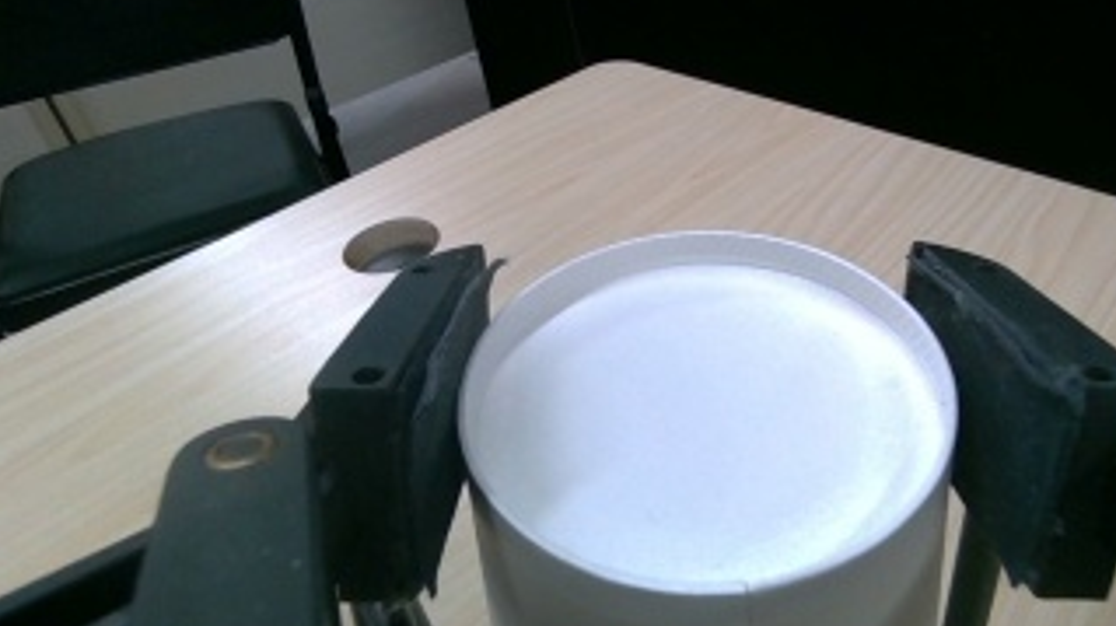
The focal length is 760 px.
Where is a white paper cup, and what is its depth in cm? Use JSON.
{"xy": [708, 410], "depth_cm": 8.4}
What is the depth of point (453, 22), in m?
1.667
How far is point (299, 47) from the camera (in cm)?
88.6
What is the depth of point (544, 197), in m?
0.419
